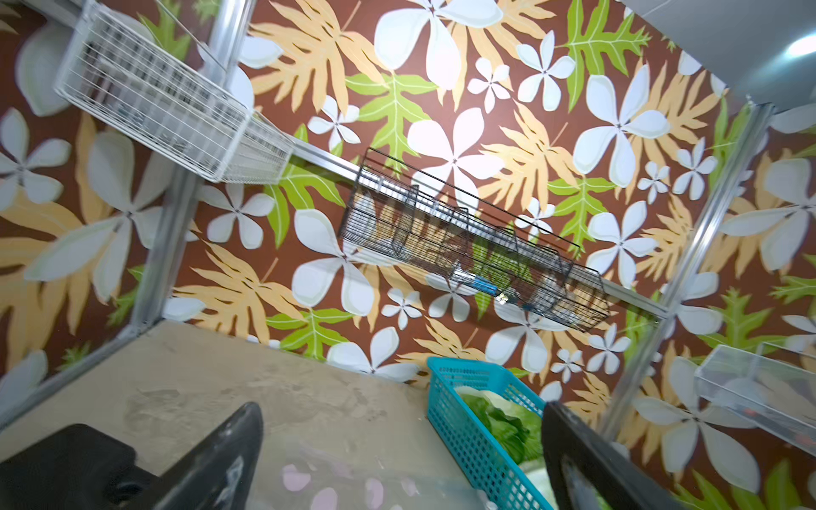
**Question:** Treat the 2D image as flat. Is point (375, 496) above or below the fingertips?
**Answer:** below

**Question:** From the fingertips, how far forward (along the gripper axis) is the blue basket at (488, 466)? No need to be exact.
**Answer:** about 19 cm

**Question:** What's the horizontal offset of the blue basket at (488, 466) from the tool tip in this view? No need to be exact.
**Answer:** 13 cm to the right

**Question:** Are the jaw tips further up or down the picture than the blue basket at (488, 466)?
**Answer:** up

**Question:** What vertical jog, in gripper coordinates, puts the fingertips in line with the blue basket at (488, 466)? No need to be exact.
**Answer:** 39 cm down

